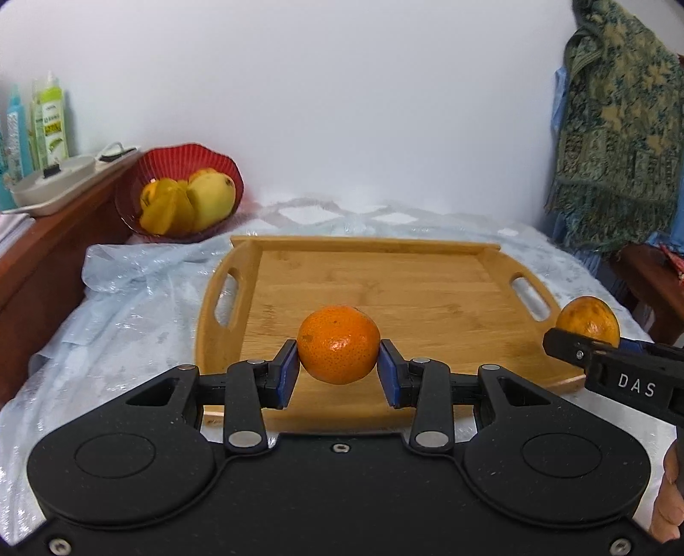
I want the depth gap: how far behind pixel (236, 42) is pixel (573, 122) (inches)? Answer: 3.0
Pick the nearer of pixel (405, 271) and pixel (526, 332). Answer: pixel (526, 332)
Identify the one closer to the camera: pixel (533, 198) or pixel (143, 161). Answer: pixel (143, 161)
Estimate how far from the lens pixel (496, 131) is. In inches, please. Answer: 23.4
